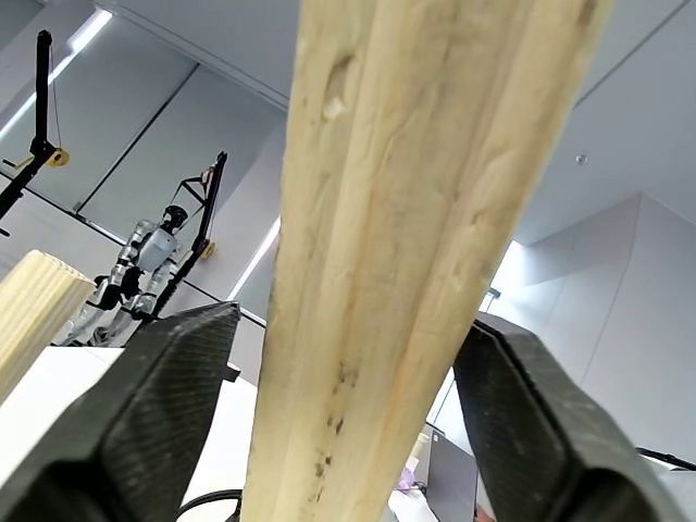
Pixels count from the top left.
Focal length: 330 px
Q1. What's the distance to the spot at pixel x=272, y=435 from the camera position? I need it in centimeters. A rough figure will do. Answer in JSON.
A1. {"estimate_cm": 8}

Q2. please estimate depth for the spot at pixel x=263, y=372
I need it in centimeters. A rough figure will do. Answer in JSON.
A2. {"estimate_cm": 8}

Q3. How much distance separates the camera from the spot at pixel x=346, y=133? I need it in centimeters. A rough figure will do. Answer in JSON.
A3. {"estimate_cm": 6}

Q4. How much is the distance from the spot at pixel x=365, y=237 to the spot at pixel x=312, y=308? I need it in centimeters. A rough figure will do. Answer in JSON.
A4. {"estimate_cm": 2}

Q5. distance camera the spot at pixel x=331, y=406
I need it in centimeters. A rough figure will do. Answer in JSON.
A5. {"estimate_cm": 8}

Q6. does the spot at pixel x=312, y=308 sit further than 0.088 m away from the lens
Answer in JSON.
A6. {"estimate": false}

